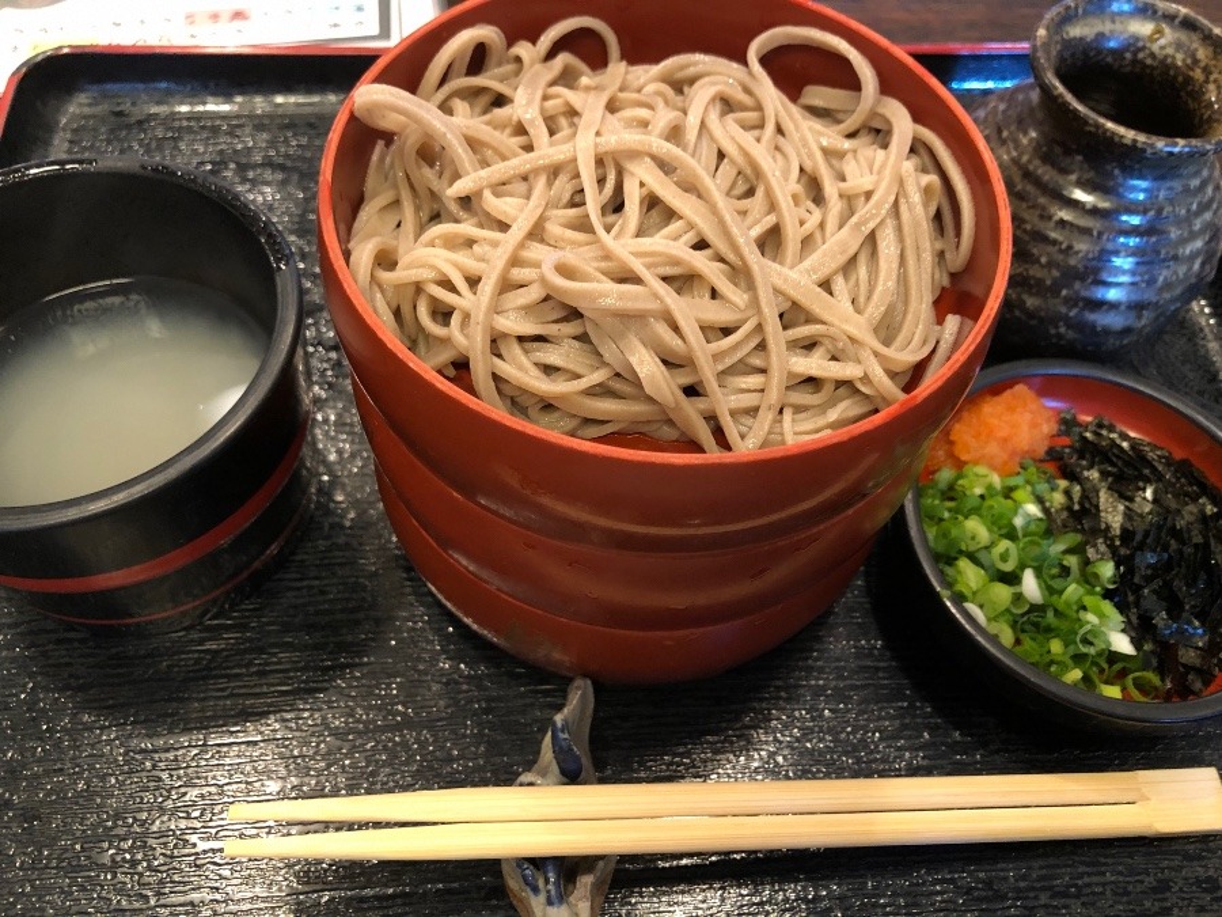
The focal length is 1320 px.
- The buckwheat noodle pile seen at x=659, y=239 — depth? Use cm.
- approximately 24.3cm
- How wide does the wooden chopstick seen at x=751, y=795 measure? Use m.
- approximately 0.005m
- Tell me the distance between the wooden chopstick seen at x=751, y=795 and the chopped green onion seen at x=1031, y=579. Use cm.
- approximately 8.4cm
